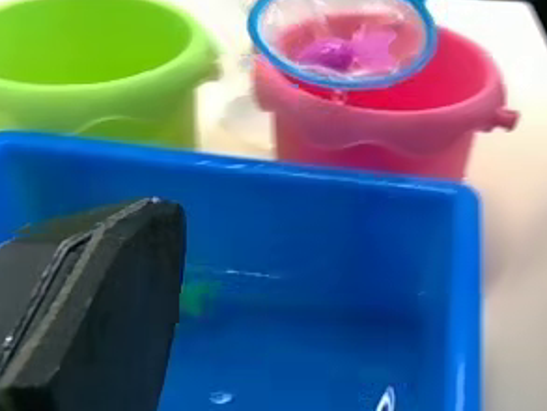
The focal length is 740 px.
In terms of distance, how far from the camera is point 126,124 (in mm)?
327

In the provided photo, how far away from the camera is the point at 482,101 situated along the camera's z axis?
310mm

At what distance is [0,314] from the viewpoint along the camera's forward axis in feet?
0.22

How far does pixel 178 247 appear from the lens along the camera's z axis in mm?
96

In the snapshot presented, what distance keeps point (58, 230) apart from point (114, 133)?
10.03 inches

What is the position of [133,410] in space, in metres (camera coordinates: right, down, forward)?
(-0.015, 0.022, 0.078)

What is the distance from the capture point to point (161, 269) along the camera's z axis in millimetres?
89

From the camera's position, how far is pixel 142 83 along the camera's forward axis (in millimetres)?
328

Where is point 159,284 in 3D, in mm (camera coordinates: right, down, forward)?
(-13, 9, 88)

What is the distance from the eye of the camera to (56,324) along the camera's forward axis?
6.5 cm

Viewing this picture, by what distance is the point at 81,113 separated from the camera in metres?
0.32

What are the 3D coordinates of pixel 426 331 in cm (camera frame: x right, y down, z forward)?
(6.3, 5.2, 29.6)

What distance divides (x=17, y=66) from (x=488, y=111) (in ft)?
0.77

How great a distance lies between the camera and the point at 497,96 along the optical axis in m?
0.32
